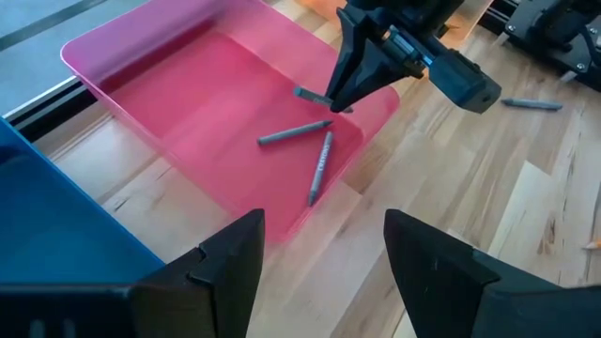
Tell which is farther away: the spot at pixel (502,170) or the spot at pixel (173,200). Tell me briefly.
It's the spot at pixel (502,170).
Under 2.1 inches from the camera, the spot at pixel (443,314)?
no
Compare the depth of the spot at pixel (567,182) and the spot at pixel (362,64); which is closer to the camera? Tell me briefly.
The spot at pixel (362,64) is nearer the lens.
